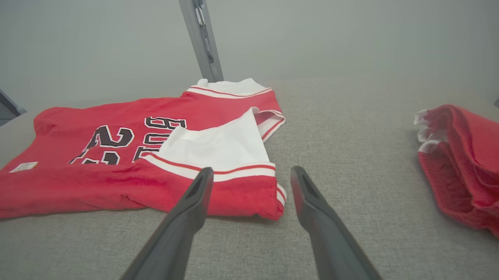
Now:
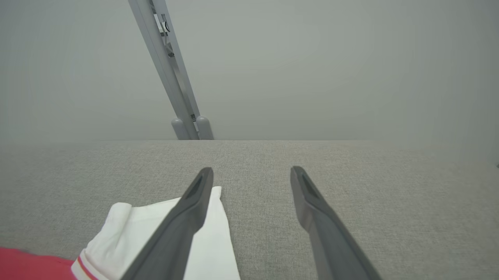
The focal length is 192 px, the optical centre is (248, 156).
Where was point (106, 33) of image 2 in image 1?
[133, 15]
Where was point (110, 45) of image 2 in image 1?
[136, 26]
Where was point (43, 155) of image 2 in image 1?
[97, 99]
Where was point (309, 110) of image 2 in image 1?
[297, 75]
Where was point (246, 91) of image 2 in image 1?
[246, 61]
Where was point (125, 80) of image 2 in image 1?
[146, 56]
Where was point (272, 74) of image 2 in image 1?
[266, 44]
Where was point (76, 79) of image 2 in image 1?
[103, 58]
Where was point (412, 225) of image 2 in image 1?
[356, 98]
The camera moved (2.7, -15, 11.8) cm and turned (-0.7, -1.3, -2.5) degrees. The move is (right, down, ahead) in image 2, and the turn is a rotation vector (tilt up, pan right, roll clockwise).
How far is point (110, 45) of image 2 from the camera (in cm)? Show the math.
Same point in image 1: (136, 26)
Lens distortion: small
With the camera's turn undone = (136, 26) rotated by (0.7, 1.3, 2.5) degrees = (147, 20)
Parallax in x = 147 − 110 = 37 px
Pixels from centre = 147 − 248 = -101 px
Depth = (focal length × move right − pixels from centre × move ahead) / parallax = (192 × 2.7 − (-101) × 11.8) / 37 = (518.4 − (-1191.8)) / 37 = 1710.2 / 37 = 46.2 cm
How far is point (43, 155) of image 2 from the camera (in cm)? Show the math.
Same point in image 1: (97, 99)
Lens distortion: too large to triangulate
Depth ≈ 32.6 cm
